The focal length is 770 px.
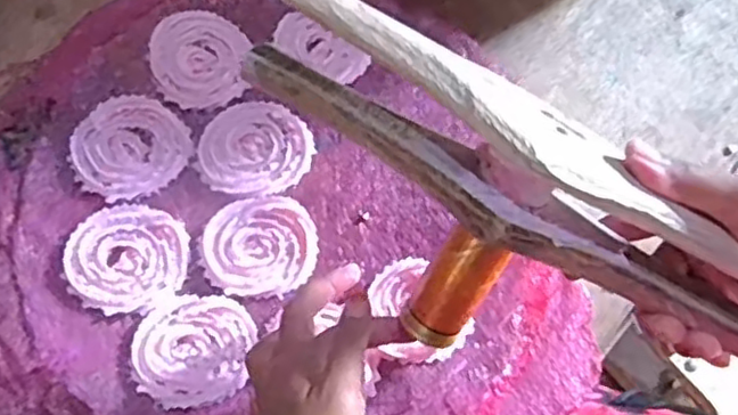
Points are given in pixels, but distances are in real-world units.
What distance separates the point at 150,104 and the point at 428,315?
272 millimetres

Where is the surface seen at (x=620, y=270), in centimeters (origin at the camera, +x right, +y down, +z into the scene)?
(12.1, 3.0, 36.4)

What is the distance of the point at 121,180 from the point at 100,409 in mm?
156

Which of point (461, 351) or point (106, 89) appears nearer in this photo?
point (461, 351)

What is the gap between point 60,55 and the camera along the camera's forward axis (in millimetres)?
578

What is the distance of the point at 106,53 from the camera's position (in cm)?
57.2

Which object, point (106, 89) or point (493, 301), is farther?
point (106, 89)

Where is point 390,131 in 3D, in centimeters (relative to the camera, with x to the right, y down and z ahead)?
(1.1, -3.7, 37.6)

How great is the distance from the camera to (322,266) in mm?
518

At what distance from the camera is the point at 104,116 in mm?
552

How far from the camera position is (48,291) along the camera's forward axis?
0.51 m

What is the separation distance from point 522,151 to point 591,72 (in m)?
0.28

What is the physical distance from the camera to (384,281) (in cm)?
50.1

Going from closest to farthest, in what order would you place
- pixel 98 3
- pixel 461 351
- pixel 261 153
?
pixel 461 351, pixel 261 153, pixel 98 3

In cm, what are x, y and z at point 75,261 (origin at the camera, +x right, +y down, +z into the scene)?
(-19.2, 3.6, 51.3)

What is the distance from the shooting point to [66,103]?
0.56 m

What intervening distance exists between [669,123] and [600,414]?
0.735ft

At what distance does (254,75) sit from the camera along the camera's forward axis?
15.03 inches

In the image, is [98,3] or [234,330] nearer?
[234,330]

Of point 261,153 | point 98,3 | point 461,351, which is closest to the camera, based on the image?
point 461,351

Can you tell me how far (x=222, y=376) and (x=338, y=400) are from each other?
0.467ft

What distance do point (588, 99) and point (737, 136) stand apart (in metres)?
0.11

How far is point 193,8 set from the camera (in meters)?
0.58
